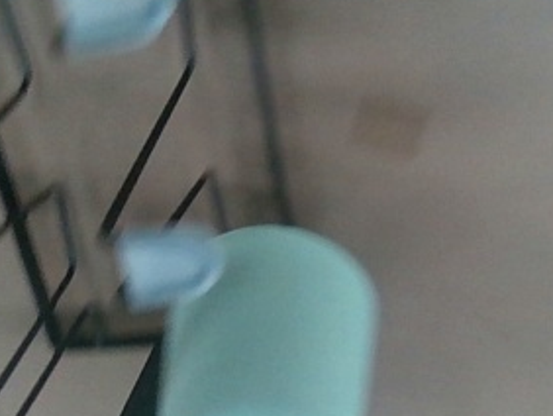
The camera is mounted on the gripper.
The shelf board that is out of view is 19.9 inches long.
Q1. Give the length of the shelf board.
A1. The shelf board is 19.9 inches long.

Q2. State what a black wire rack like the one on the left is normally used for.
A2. Holding or drying dishes

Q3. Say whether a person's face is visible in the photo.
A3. No, there isn't one.

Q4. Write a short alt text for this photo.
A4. A blurry close-up of a rounded mint green object beside a black wire rack on a pale surface.

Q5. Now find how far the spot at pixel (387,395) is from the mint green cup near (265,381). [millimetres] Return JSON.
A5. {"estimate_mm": 179}

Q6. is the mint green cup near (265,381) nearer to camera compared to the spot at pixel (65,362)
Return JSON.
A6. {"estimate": true}

